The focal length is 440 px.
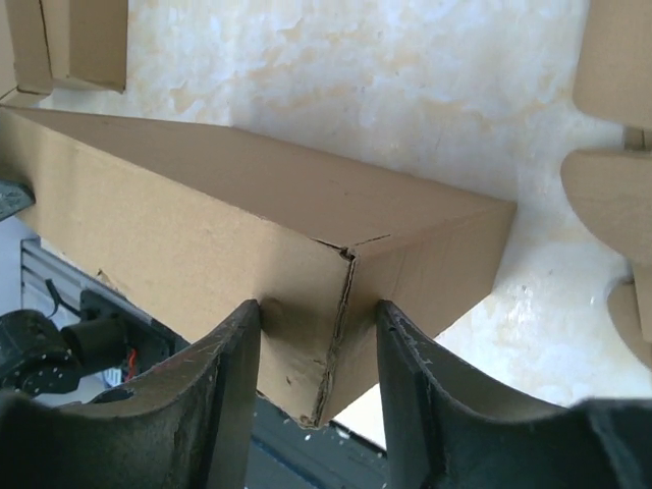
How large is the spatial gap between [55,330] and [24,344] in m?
0.040

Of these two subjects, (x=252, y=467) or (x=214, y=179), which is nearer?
(x=214, y=179)

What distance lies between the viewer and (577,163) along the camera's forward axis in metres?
0.218

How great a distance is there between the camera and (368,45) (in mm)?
313

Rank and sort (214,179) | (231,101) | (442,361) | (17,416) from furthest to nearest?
(231,101) → (214,179) → (442,361) → (17,416)

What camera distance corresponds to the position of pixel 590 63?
21.5cm

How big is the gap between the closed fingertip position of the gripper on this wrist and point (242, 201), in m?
0.046

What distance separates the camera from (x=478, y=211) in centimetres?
21.5

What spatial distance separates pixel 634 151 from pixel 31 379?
0.522 m

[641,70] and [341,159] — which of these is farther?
[341,159]

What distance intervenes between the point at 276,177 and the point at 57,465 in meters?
0.175

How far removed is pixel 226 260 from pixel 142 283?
5.6cm

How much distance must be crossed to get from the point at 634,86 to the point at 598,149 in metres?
0.032

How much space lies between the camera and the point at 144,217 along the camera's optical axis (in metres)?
0.180

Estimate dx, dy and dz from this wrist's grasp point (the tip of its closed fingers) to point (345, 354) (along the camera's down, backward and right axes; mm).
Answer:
(12, 15, 8)

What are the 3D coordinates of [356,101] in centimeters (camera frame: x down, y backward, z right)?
(-10.5, -32.4, 2.2)

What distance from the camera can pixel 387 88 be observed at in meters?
0.308

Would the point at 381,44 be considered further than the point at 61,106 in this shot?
No

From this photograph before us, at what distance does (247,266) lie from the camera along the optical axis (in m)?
0.147

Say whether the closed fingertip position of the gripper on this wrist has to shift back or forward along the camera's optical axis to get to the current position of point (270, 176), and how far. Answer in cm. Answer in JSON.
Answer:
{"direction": "forward", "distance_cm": 5.7}

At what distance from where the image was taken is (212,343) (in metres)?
0.101

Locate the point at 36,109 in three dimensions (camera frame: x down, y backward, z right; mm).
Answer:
(-82, -268, -177)

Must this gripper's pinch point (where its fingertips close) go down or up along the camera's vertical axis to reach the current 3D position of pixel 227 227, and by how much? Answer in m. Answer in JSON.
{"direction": "up", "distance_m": 0.027}

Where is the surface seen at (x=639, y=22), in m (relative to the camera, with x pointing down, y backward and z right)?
(-0.103, -0.201, 0.146)

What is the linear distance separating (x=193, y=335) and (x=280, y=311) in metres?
0.049

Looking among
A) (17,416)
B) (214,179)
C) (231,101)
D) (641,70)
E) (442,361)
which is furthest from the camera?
(231,101)

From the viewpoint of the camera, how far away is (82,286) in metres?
0.605
